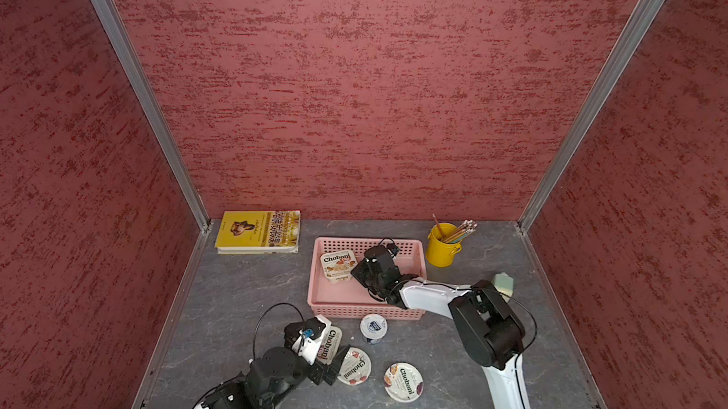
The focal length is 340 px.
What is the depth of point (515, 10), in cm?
75.6
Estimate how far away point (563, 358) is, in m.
0.92
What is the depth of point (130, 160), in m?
0.86
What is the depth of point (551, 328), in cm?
97.6
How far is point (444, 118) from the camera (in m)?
0.95
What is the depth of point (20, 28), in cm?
56.9
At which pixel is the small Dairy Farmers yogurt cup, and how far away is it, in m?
(373, 326), 0.904 m
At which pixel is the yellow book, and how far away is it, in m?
(238, 232), 1.150 m
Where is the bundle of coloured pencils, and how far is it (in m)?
(467, 227), 0.992 m
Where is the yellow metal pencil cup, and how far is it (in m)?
(441, 253), 1.061 m
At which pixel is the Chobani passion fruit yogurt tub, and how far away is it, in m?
(403, 381), 0.816 m
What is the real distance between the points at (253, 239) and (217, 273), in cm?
15.7
